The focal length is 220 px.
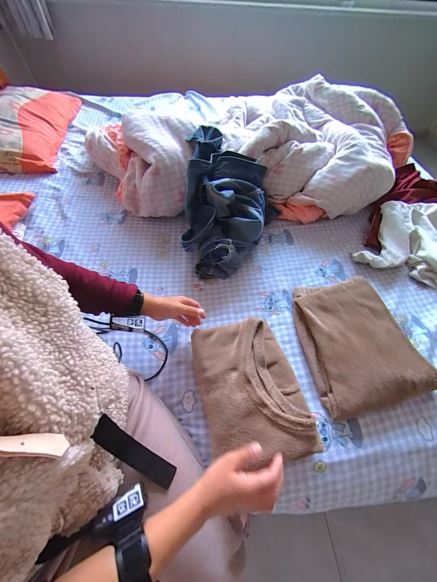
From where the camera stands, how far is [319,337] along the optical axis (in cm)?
58.5

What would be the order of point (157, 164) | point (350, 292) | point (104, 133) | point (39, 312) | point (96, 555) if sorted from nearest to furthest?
point (39, 312), point (96, 555), point (350, 292), point (157, 164), point (104, 133)

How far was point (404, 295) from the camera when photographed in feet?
2.338

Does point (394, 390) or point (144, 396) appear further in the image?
point (394, 390)

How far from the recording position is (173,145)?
79.6cm

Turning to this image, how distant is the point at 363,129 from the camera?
3.208ft

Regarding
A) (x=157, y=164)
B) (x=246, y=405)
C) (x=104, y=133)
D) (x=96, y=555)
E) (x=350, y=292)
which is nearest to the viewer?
(x=96, y=555)

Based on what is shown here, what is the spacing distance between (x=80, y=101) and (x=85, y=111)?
56mm

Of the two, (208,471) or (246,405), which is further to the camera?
(246,405)

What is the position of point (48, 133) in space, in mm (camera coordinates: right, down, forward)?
(-849, -789, 1120)

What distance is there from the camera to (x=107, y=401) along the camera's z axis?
0.294 metres

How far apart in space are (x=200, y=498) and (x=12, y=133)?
1.522 metres

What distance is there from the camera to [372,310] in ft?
2.017

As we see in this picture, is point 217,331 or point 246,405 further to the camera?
point 217,331

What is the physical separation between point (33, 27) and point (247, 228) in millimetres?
2276

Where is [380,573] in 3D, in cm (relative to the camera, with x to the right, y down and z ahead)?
(60.1, 105.0, 83.3)

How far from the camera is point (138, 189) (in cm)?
80.7

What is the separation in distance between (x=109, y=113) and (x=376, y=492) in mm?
2033

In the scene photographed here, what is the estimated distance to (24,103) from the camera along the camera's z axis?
1.136 m

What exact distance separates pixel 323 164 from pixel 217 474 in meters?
1.002

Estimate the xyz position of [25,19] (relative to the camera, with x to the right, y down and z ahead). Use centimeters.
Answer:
(-129.4, -182.5, 150.8)

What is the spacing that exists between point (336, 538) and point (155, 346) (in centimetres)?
106.1

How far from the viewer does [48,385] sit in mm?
201
